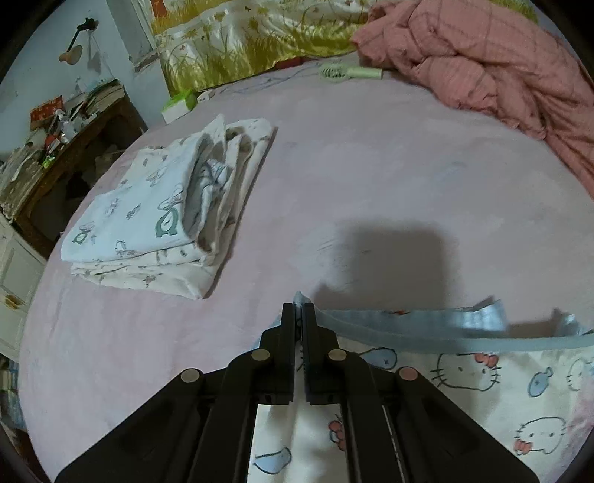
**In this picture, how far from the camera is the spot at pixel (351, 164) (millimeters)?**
250 mm

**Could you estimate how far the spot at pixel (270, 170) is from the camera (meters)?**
0.276 m

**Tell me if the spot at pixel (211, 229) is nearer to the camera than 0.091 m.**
no

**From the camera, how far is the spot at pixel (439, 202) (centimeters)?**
19.3 cm

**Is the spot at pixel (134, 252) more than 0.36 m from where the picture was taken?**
no

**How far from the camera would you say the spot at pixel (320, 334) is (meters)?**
0.092 m

